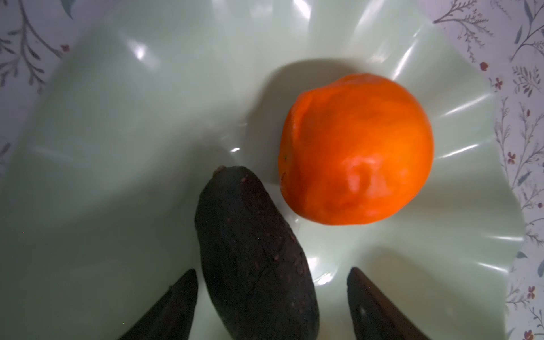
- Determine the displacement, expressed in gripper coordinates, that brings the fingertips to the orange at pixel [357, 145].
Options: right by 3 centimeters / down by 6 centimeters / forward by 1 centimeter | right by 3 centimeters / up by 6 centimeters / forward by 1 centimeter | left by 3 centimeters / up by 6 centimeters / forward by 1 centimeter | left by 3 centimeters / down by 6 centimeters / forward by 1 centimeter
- right by 3 centimeters / up by 6 centimeters / forward by 1 centimeter
